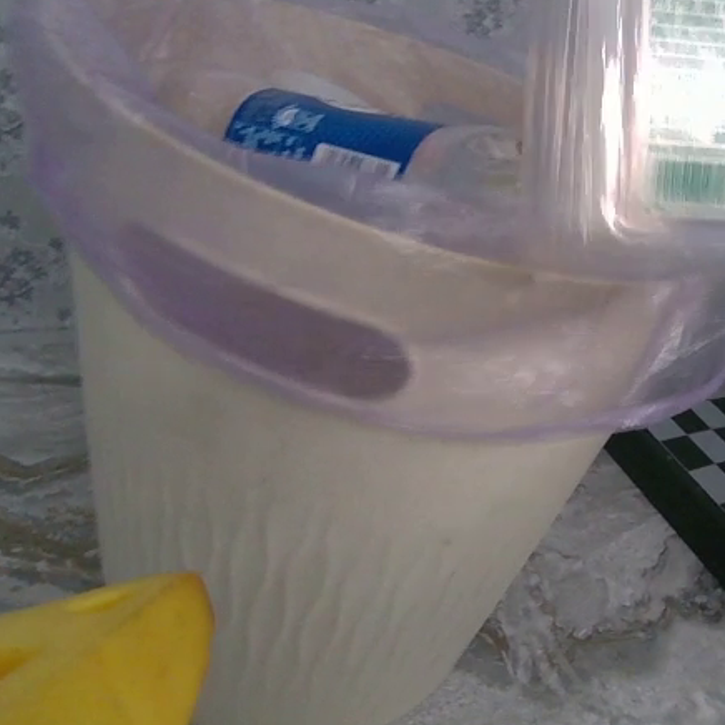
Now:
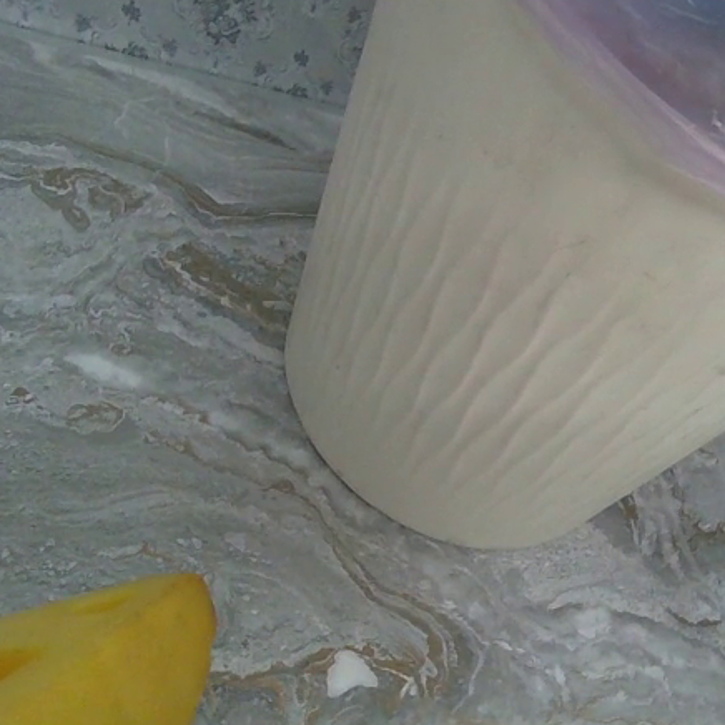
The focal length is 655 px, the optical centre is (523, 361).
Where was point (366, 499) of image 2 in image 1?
out of view
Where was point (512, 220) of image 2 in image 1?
[218, 475]
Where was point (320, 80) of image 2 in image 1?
hidden
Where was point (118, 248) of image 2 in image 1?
out of view
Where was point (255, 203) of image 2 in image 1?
[68, 453]
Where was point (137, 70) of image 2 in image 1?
out of view
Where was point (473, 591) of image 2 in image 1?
out of view
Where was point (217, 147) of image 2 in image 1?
[21, 407]
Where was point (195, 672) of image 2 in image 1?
on the gripper
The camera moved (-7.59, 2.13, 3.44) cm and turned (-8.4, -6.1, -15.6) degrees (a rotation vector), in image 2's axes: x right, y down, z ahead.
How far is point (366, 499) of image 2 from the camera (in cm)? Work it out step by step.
In image 1: out of view, so can't triangulate
Depth by eye ≈ 32.2 cm
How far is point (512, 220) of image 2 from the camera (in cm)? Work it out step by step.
In image 1: (218, 475)
Lens distortion: small
Without the rotation = (218, 475) rotated by (8.4, 6.1, 15.6) degrees = (294, 304)
Shift in x = 294 - 512 = -218 px
Pixels from centre = 294 - 523 = -229 px
Depth = (focal length * move right - pixels from centre * move ahead) / shift = (655 * (-7.59) - (-229) * 3.44) / (-218) = (-4971.45 - (-787.76)) / (-218) = -4183.69 / (-218) = 19.2 cm
